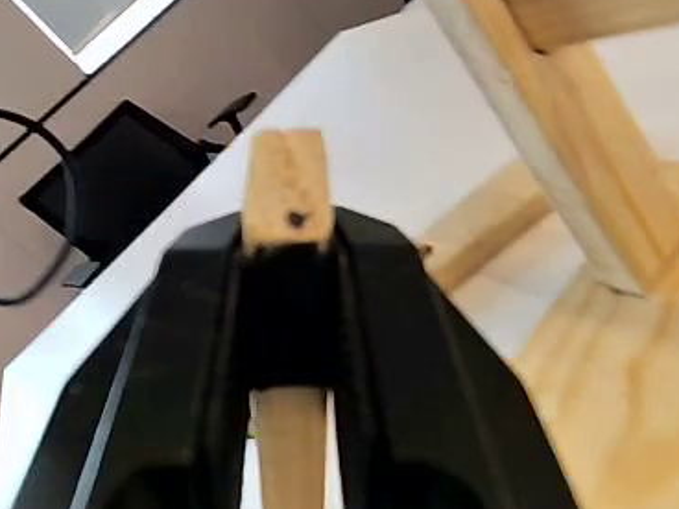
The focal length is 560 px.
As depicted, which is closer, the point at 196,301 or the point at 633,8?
the point at 196,301

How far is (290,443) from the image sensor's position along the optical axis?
9.1cm

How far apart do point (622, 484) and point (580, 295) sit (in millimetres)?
73

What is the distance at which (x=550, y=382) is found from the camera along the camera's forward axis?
213mm

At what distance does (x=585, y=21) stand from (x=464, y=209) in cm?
15.5

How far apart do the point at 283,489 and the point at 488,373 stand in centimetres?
4.8

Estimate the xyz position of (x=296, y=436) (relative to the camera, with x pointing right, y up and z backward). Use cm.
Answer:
(-0.7, -2.8, -9.0)

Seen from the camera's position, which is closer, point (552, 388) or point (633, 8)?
point (633, 8)

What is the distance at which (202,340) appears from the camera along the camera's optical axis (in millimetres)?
65

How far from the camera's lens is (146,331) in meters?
0.07

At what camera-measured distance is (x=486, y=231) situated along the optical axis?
0.30 meters

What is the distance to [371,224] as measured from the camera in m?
0.09

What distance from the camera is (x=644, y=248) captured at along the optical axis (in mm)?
214

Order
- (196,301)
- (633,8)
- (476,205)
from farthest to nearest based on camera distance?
1. (476,205)
2. (633,8)
3. (196,301)

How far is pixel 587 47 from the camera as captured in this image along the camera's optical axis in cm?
19.3

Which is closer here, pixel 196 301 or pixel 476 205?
pixel 196 301

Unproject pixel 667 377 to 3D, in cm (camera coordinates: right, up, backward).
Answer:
(10.0, -3.7, -19.1)

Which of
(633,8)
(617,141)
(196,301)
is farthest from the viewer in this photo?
(617,141)

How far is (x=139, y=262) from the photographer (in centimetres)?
67.0

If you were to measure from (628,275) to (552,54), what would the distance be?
0.08m

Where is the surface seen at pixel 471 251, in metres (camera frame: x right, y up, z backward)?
(0.068, 0.002, -0.307)

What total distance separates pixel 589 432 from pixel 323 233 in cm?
15.0
